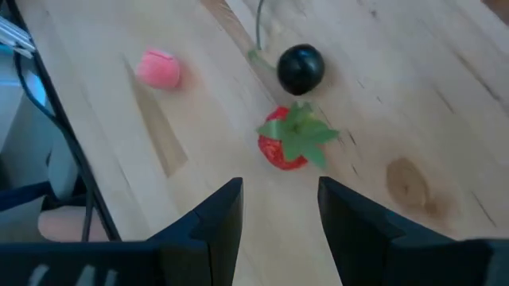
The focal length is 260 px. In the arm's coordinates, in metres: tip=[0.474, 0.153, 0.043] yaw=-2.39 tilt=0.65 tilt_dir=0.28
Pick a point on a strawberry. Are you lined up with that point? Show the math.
Strawberry: pixel (288, 143)
Spot straight below the gripper: (317, 174)
Gap right in the image ≈ -0.008 m
Gap up in the image ≈ 0.017 m
Image right, in the arm's axes = (cos(yaw), sin(yaw)) = (cos(-2.39), sin(-2.39)) = (-0.731, -0.683)
Image up, in the arm's axes = (-sin(yaw), cos(yaw)) = (0.683, -0.731)
Move = gap right · image right + gap up · image up = -0.008 · (-0.731, -0.683) + 0.017 · (0.683, -0.731) = (0.017, -0.007) m
Goal = tip + move = (0.474, 0.153) + (0.017, -0.007) = (0.491, 0.146) m
Distance to move = √(0.017² + (-0.007)²) = 0.018 m
Lined up (within 0.02 m)? 0.018 < 0.02, so yes
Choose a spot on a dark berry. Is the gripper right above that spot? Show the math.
Dark berry: pixel (301, 67)
Spot straight below the gripper: (317, 174)
Gap right in the image ≈ -0.001 m
Gap up in the image ≈ 0.053 m
Image right, in the arm's axes = (cos(yaw), sin(yaw)) = (cos(-2.39), sin(-2.39)) = (-0.731, -0.683)
Image up, in the arm's axes = (-sin(yaw), cos(yaw)) = (0.683, -0.731)
Move = gap right · image right + gap up · image up = -0.001 · (-0.731, -0.683) + 0.053 · (0.683, -0.731) = (0.037, -0.038) m
Goal = tip + move = (0.474, 0.153) + (0.037, -0.038) = (0.511, 0.115) m
Distance to move = √(0.037² + (-0.038)²) = 0.053 m
Lined up (within 0.02 m)? 0.053 ≥ 0.02, so no
